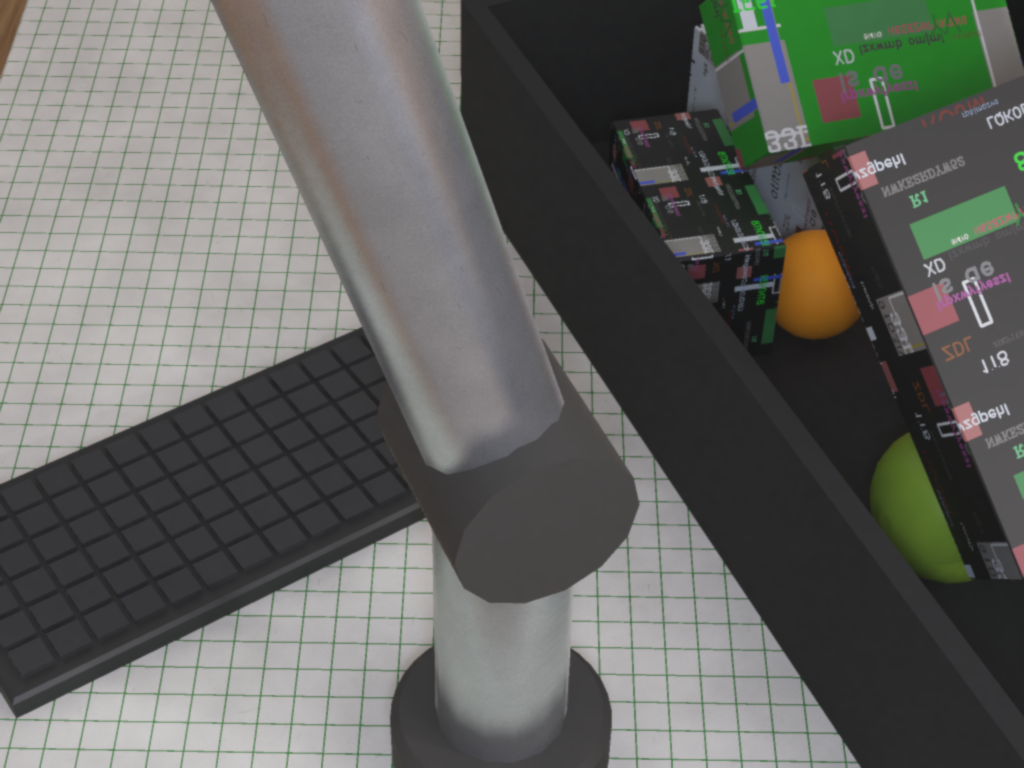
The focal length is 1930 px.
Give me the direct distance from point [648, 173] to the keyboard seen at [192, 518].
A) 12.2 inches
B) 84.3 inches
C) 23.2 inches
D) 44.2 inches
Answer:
A)
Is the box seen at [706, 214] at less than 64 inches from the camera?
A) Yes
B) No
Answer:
A)
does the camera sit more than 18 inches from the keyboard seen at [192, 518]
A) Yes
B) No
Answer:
A)
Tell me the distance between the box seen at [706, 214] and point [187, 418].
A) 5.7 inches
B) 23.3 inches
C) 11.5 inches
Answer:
C)
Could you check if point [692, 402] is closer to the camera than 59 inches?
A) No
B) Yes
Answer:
B)
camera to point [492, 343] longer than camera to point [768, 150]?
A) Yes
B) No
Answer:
B)
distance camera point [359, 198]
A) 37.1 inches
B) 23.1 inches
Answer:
B)
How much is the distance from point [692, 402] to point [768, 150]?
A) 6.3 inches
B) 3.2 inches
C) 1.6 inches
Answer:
A)
